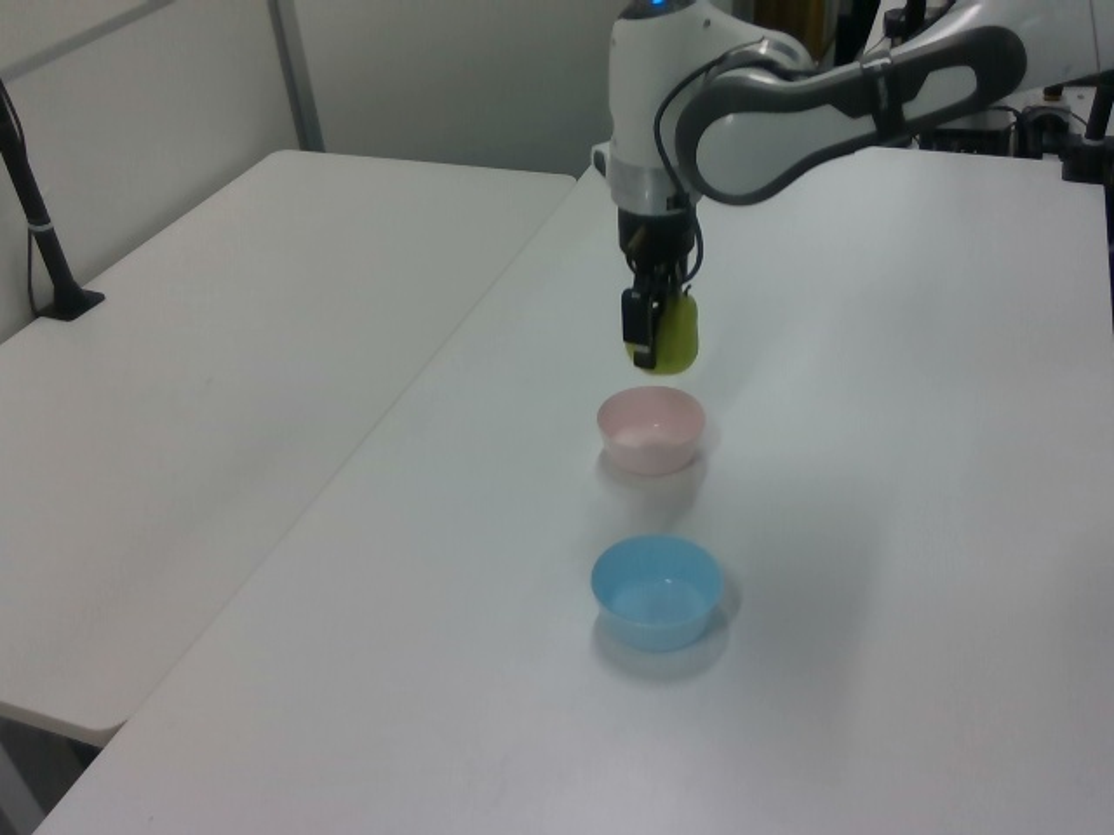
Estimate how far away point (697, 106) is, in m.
0.82
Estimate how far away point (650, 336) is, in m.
1.03
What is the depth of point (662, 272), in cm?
102.7
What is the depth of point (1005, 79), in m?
0.77
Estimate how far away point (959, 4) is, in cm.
77.9
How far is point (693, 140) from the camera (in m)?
0.83
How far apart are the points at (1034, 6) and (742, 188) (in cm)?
23.8
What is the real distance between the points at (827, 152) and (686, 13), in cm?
17.0
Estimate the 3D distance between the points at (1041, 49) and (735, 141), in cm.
22.5
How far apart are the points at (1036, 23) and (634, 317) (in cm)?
41.2
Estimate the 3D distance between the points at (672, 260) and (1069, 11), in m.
0.38
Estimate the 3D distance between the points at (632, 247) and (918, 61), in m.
0.32
